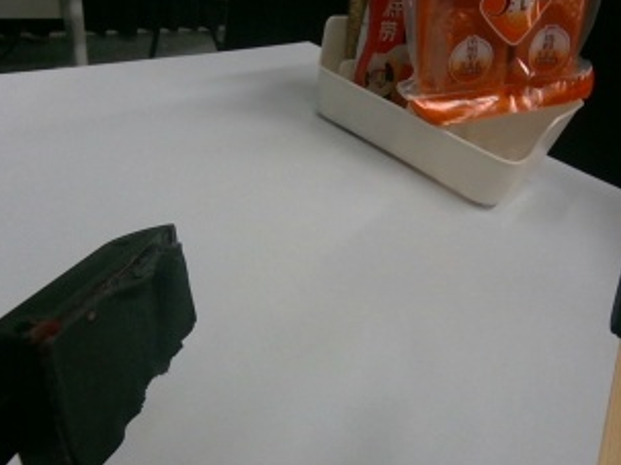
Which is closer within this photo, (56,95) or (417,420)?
(417,420)

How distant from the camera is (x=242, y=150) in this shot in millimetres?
375

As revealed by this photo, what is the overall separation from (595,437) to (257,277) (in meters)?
0.200

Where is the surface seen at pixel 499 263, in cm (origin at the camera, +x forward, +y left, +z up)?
(31.9, -14.1, -2.3)

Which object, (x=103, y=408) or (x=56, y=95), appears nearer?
(x=103, y=408)

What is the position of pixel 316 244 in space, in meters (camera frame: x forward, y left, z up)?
(0.296, -0.005, -0.008)

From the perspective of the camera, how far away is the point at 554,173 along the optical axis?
18.76 inches

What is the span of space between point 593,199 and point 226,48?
4.581ft

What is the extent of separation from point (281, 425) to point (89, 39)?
96.47 inches

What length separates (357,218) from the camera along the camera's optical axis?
0.329 m

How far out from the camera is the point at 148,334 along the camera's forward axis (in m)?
0.078

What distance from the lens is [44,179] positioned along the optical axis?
295mm

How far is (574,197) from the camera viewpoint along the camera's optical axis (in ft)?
1.432

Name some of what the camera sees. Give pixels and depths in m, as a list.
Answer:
- bin (435, 138): 0.372 m

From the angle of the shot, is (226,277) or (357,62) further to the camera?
(357,62)

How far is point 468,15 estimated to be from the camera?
33.1cm

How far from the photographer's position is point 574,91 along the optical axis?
1.170ft

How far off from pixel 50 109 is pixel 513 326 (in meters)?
0.375
